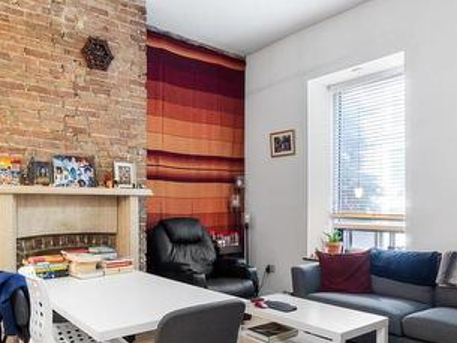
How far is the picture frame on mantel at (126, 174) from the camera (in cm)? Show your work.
Endpoints: (124, 161), (124, 187)
Real span ≈ 24.5 cm
Span in the image = 187 - 161 = 26 px
Focal length ≈ 410 px
Distance = focal length * real span / span in the image = 410 * 24.5 / 26 = 386.3 cm
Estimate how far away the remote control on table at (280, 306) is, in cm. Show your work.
Endpoints: (263, 301), (296, 309)
Real span ≈ 25.2 cm
Span in the image = sqrt((296 - 263)^2 + (309 - 301)^2) = 34 px
Distance = focal length * real span / span in the image = 410 * 25.2 / 34 = 303.9 cm
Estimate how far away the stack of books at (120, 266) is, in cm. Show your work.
Endpoints: (101, 268), (133, 264)
Real span ≈ 21.9 cm
Span in the image = sqrt((133 - 101)^2 + (268 - 264)^2) = 32 px
Distance = focal length * real span / span in the image = 410 * 21.9 / 32 = 280.6 cm
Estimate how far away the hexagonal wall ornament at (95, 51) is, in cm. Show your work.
Endpoints: (97, 36), (97, 70)
Real span ≈ 30.6 cm
Span in the image = 70 - 36 = 34 px
Distance = focal length * real span / span in the image = 410 * 30.6 / 34 = 369.0 cm
